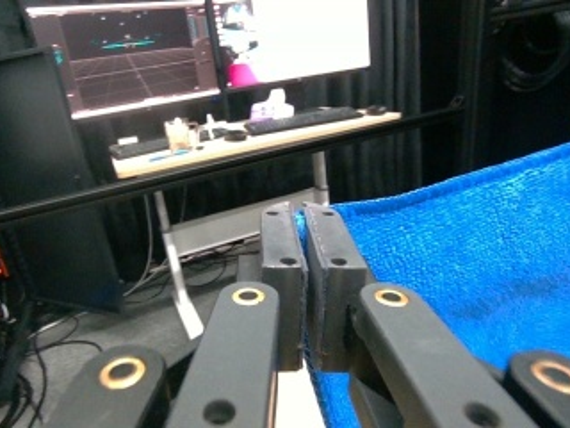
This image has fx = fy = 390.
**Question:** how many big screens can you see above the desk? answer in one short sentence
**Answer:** there are two big screens above the desk.

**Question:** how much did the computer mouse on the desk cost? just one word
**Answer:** unknown

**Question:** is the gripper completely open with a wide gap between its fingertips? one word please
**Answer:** no

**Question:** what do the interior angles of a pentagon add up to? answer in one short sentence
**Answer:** the interior angles of a pentagon add up to 540 degrees.

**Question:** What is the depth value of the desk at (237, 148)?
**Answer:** Approximately 1.18 metres

